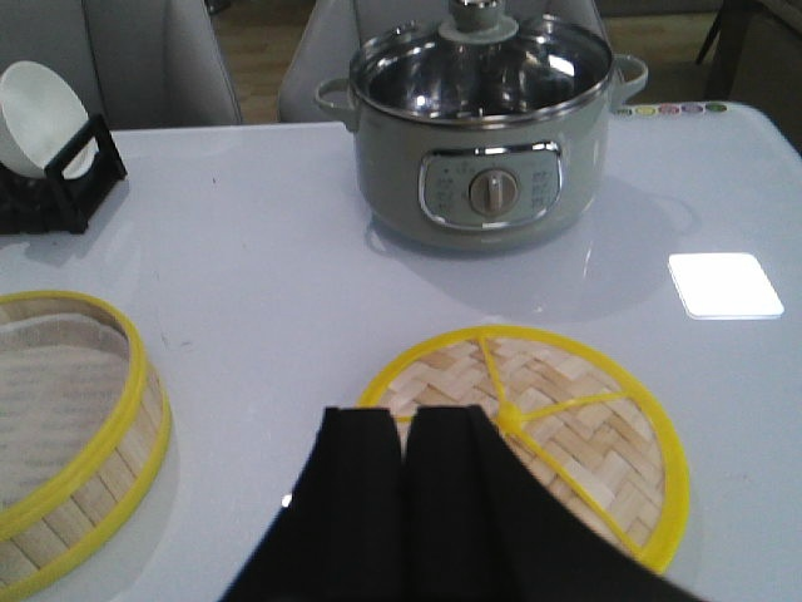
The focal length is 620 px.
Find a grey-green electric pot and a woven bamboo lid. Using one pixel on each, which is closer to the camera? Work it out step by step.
Grey-green electric pot: at (514, 124), depth ≈ 48.3 cm
Woven bamboo lid: at (585, 427), depth ≈ 39.6 cm
Compare the depths: 39.6 < 48.3
Answer: woven bamboo lid
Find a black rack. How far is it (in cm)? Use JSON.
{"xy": [54, 203], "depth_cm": 65.6}
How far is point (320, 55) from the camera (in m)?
0.864
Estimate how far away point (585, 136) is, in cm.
52.3
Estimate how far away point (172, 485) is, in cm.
42.1
